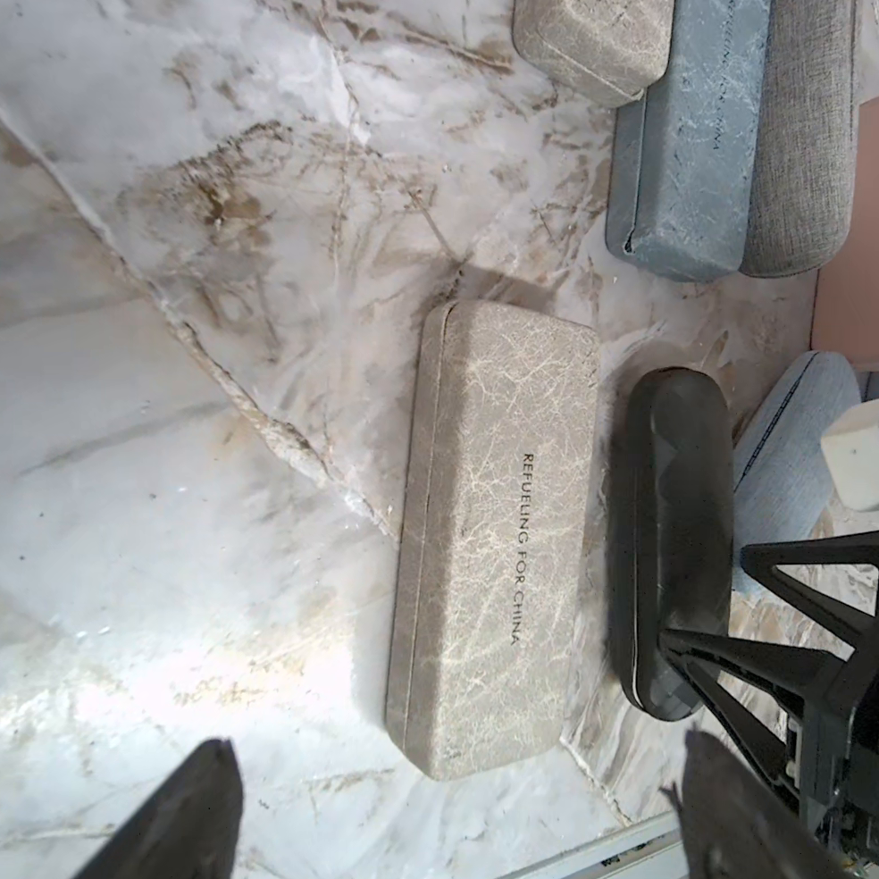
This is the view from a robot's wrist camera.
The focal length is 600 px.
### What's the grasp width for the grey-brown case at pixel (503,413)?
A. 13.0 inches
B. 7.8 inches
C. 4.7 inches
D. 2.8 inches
D

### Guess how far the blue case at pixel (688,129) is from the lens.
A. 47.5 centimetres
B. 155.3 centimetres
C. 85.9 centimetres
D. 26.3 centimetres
D

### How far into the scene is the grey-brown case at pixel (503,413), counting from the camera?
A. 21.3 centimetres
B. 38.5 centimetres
A

